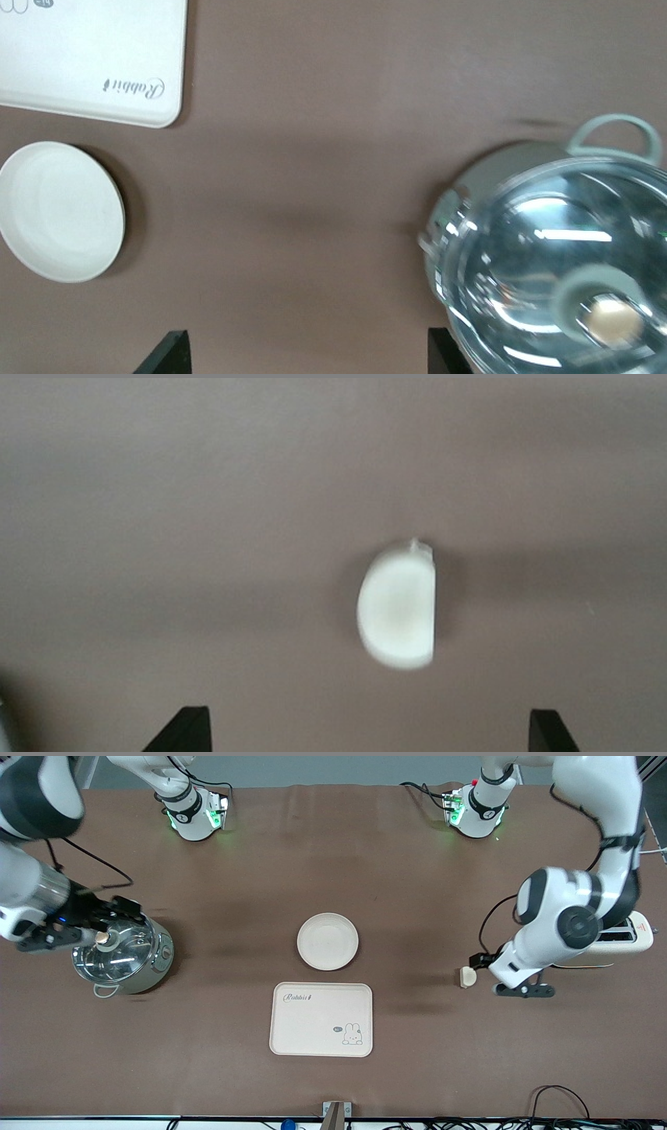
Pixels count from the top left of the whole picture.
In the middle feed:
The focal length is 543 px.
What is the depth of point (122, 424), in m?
0.308
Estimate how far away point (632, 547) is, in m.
0.315
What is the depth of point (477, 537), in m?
0.316
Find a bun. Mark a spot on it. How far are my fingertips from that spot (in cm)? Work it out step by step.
Where the fingertips would meet: at (369, 740), depth ≈ 16.4 cm
Bun: at (397, 608), depth ≈ 30.2 cm
Ahead = object depth − fingertip depth = 30.2 − 16.4 = 13.8 cm
Right of the fingertips ≈ 0.7 cm
Down from the fingertips ≈ -2.2 cm
Straight-line distance = √(ahead² + right² + down²) = √(13.8² + 0.7² + (-2.2)²) = 14.0 cm
